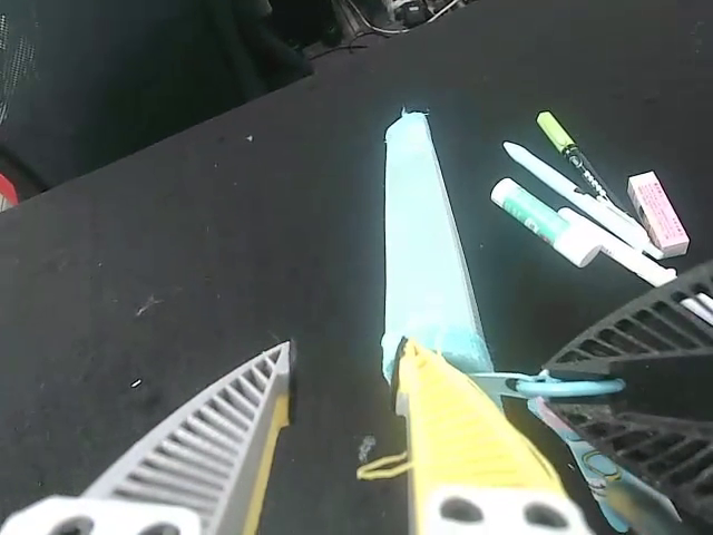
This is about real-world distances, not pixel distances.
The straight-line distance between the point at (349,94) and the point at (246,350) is 271 mm.
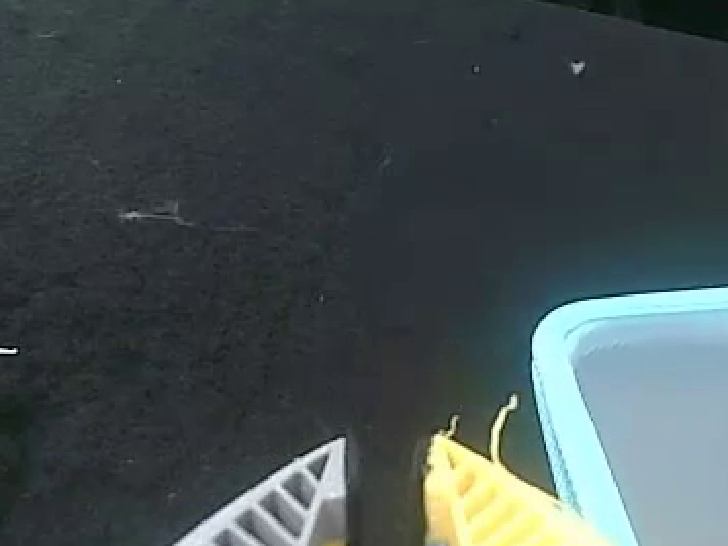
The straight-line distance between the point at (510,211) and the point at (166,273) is 121 mm.
